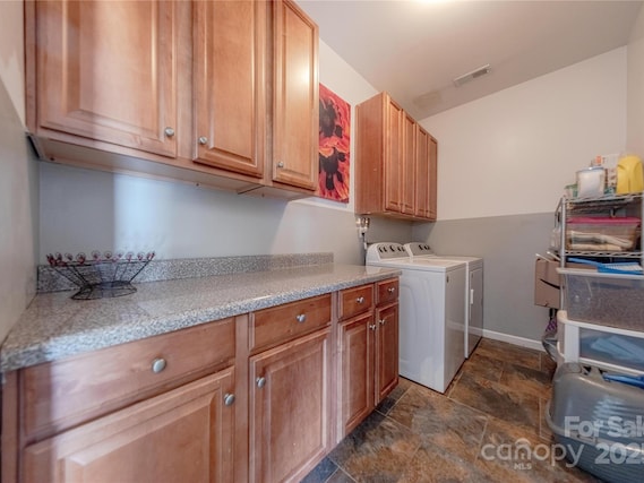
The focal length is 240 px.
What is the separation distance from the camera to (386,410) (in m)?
1.57

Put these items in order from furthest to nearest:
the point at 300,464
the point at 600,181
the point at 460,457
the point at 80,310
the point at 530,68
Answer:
the point at 530,68
the point at 600,181
the point at 460,457
the point at 300,464
the point at 80,310

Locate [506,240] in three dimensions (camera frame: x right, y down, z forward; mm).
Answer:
(1967, -11, 2584)

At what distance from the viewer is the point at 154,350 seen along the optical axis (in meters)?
0.60

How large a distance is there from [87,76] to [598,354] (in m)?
2.64

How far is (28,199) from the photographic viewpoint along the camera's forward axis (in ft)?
2.33

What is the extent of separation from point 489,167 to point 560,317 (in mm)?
1790

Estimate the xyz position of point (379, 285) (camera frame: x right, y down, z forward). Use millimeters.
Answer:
(342, 264, 1432)

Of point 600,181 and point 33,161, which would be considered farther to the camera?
point 600,181

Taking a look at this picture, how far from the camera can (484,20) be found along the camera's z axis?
69.0 inches

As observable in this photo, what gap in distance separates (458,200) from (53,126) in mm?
3293

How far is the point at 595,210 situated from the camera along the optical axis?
6.76 ft

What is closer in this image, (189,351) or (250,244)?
(189,351)

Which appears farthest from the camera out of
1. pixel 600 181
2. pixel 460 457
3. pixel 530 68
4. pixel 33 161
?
pixel 530 68

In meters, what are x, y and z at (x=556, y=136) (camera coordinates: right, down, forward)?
(2.26, -1.02, 2.34)

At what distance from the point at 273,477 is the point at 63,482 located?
65 centimetres

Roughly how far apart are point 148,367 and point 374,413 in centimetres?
145

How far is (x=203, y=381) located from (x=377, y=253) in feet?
5.49

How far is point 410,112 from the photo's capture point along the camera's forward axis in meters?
3.04

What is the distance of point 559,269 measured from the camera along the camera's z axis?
1.49m

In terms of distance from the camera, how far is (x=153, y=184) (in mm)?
1115

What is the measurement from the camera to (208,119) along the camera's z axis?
0.98 metres

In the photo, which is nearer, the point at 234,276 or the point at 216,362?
the point at 216,362
